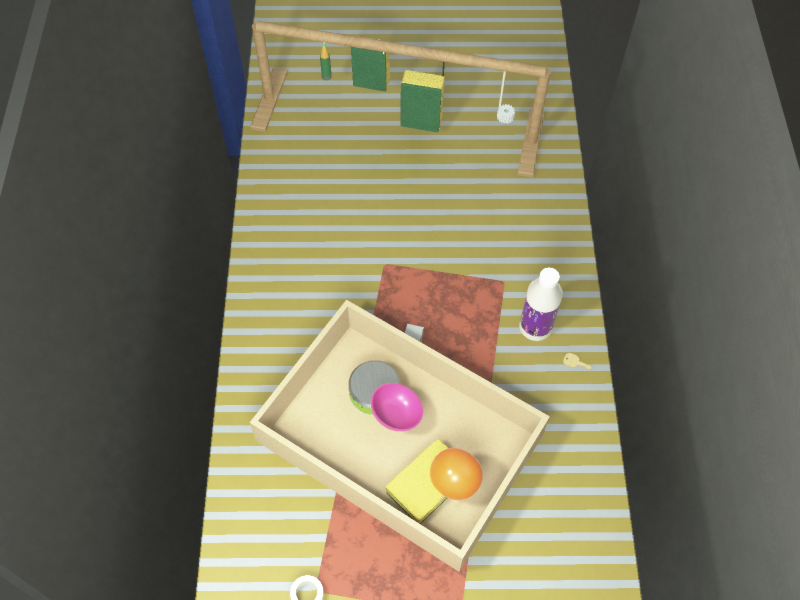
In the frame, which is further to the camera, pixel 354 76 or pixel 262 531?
pixel 354 76

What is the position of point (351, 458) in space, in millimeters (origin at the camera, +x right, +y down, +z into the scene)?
(-77, 250, 1471)

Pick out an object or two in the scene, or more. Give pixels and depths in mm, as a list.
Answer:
- sponge [370, 69]: 1716 mm
- bowl [396, 407]: 1480 mm

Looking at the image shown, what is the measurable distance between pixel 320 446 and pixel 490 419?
27.7 centimetres

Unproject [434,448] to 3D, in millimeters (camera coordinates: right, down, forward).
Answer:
(54, 231, 1451)

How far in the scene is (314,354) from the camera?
59.14 inches

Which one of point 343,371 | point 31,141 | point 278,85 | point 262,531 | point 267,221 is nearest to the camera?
point 31,141

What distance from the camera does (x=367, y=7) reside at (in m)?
1.988

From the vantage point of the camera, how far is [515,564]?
1.393 meters

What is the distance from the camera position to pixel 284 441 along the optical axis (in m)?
1.408

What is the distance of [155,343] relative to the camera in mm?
1777

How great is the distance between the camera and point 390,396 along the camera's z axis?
1.483 meters

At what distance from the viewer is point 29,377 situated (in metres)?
1.157

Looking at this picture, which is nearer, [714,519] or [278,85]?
[714,519]

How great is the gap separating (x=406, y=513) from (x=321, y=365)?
289 millimetres

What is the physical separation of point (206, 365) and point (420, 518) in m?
1.019

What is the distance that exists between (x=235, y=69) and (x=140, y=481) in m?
1.493

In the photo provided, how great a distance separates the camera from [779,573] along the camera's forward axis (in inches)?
53.94
